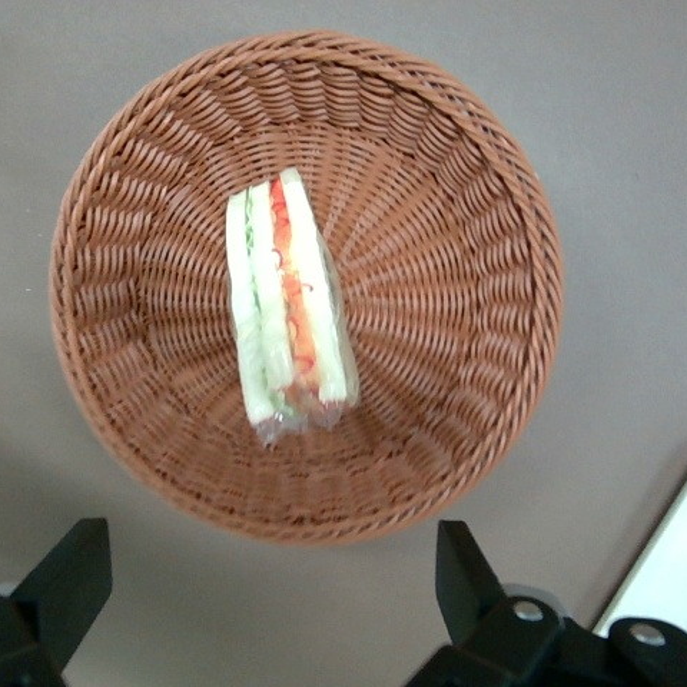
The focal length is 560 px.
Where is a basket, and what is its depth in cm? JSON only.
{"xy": [460, 358], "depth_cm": 35.9}
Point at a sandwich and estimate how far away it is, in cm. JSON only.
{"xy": [285, 309], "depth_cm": 26.8}
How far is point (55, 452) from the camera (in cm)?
40.3
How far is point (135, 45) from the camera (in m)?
0.344
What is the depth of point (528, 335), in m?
0.314
